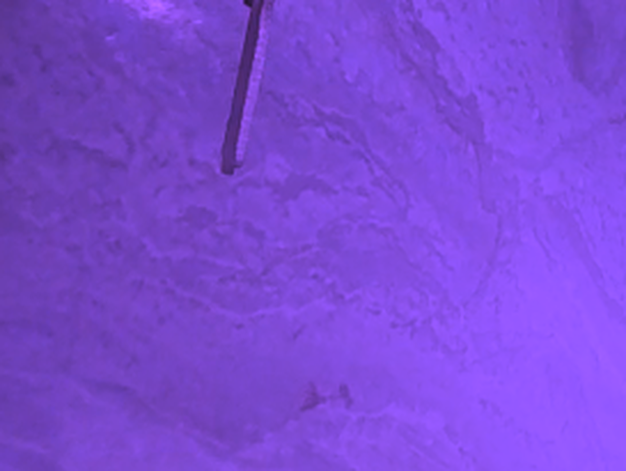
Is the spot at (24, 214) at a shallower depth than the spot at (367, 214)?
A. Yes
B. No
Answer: A
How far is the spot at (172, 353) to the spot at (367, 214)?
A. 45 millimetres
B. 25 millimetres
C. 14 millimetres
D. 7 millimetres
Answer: A
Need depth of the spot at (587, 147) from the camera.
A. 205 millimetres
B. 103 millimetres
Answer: A
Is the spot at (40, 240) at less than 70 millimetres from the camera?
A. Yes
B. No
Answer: B
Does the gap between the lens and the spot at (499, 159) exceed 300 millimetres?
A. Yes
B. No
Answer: B
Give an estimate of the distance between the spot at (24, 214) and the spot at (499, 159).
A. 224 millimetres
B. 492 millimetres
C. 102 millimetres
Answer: C
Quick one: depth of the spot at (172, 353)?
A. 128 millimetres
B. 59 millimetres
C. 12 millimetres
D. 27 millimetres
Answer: A
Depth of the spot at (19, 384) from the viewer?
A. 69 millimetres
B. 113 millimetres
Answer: B
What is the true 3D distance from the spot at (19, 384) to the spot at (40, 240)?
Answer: 18 millimetres
